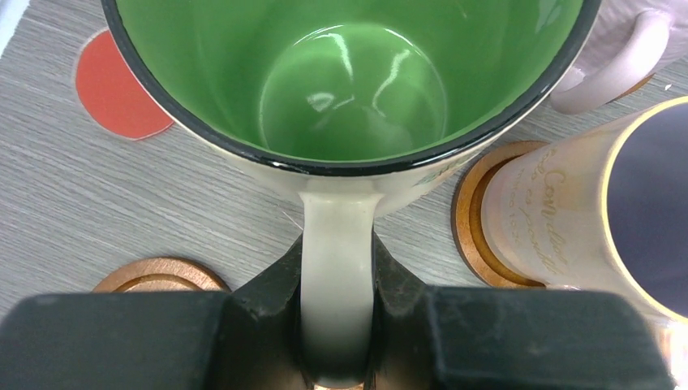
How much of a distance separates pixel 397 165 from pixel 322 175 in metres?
0.01

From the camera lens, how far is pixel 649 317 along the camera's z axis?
0.451 ft

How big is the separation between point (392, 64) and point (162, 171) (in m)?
0.18

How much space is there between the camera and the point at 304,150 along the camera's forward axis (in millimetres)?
162

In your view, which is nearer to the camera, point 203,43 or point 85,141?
point 203,43

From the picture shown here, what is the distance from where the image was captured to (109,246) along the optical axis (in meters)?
0.24

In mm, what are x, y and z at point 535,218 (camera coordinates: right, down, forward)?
(92, 10, 167)

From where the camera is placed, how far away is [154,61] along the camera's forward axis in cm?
8.4

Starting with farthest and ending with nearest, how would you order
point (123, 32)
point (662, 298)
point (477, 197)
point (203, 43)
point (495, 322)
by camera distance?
point (477, 197) > point (662, 298) > point (203, 43) > point (123, 32) > point (495, 322)

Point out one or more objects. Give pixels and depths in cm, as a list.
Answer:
- red-orange coaster [118,90]: 25.1 cm
- green-inside mug [358,90]: 16.5 cm
- lilac mug [584,211]: 13.3 cm

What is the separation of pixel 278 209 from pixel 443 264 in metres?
0.12

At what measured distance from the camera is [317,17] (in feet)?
0.53

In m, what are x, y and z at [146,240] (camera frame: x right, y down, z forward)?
(-0.137, 0.030, 0.242)

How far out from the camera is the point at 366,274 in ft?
0.27

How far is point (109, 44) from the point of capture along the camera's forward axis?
25.4 centimetres

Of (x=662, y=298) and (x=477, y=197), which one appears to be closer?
(x=662, y=298)

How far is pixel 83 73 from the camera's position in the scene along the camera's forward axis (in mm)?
252
